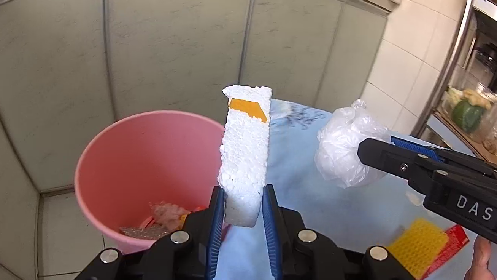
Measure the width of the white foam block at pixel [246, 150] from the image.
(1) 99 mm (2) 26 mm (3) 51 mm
2

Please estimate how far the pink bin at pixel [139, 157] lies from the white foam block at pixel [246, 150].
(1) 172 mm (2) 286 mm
2

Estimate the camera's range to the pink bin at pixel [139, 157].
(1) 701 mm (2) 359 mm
2

